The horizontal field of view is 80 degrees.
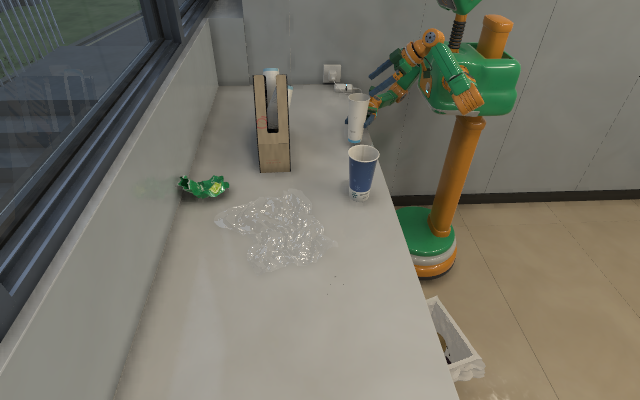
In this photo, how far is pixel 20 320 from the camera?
49.7 cm

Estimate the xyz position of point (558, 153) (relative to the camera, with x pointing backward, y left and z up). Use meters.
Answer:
(-2.250, -1.409, 0.275)

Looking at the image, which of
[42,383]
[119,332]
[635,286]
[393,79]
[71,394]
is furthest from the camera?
[635,286]

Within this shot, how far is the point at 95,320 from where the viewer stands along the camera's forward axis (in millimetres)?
660

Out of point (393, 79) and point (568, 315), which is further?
point (568, 315)

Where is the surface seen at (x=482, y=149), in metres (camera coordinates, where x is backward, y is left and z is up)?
(-2.194, -0.936, 0.291)

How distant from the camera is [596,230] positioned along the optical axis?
7.490 feet

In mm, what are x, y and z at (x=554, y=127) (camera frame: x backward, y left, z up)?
(-2133, -1314, 406)

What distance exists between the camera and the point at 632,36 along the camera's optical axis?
1836mm

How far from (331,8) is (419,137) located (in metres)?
0.833

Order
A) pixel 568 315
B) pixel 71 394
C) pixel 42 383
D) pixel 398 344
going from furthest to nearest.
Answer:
pixel 568 315 → pixel 398 344 → pixel 71 394 → pixel 42 383

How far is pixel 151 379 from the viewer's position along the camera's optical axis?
0.745 meters

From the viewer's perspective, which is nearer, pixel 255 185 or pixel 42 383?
pixel 42 383

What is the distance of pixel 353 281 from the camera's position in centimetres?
94.2

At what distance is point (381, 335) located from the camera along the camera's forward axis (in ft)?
2.723

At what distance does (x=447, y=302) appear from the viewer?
6.100ft

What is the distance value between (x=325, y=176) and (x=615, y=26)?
164.8 cm

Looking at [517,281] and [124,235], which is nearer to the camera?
[124,235]

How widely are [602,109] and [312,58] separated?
5.296 feet

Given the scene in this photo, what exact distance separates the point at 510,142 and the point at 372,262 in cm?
159.8

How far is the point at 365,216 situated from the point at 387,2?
1069 mm

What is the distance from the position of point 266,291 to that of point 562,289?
1.719 metres

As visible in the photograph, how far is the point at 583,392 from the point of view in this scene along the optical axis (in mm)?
1537
